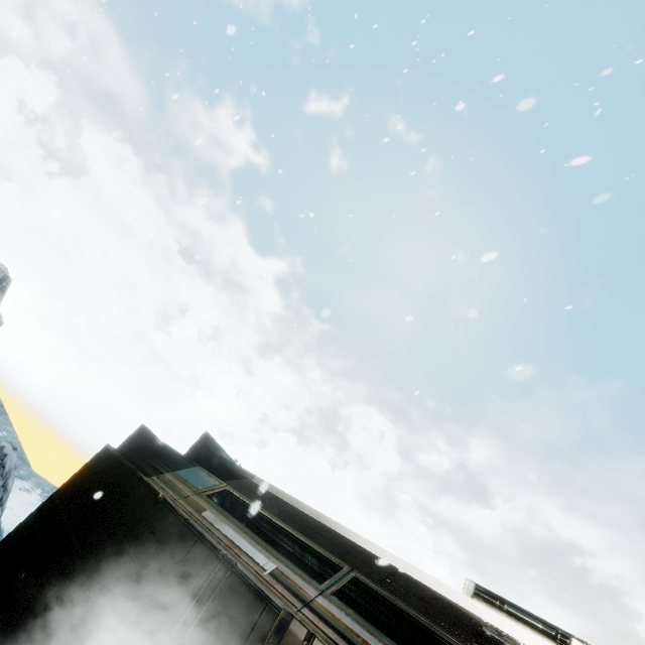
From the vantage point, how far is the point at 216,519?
6059 mm

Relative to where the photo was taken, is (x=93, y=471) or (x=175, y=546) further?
(x=93, y=471)

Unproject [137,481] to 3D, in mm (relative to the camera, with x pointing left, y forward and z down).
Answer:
(4050, 7062, 3476)

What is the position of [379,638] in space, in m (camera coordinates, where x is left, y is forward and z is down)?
(-0.70, 3.94, 3.86)

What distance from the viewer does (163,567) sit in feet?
16.8

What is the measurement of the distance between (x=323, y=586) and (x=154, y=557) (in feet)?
9.40

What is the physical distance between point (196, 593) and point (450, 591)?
4.52 m

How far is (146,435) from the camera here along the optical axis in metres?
9.46

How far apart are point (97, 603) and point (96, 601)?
5cm

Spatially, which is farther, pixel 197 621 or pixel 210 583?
pixel 210 583

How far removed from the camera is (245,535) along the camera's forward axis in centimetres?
568

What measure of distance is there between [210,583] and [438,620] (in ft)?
11.8

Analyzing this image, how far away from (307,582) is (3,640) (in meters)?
4.88

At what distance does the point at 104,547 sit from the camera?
5.94 m

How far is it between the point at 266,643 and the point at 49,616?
4.14 m

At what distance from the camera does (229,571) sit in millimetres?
4660

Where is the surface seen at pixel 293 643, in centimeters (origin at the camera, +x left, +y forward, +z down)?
(35, 390, 388)

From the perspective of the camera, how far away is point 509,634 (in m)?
5.23

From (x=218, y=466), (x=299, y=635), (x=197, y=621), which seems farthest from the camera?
(x=218, y=466)

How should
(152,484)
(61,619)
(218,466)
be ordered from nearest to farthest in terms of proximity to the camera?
(61,619)
(152,484)
(218,466)

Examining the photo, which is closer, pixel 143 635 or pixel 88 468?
pixel 143 635

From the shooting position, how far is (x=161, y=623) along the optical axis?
4461mm

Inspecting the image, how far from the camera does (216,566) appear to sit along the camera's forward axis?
480 centimetres
